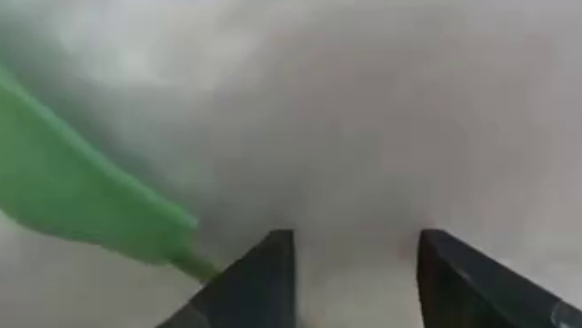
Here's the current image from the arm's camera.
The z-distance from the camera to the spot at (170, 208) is 10.4 cm.
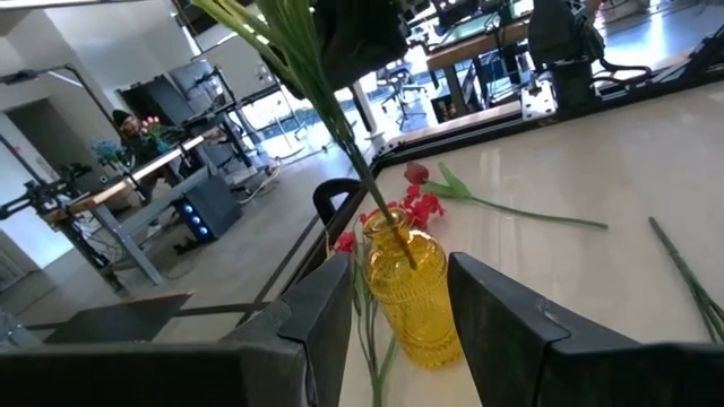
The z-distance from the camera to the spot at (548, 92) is 69.0 cm.
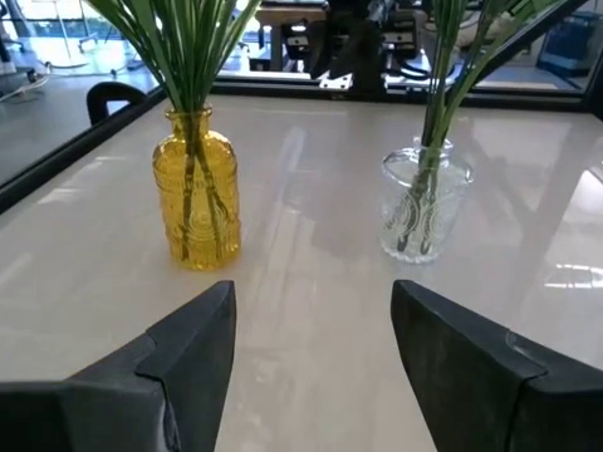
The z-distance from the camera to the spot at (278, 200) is 44.4 cm.
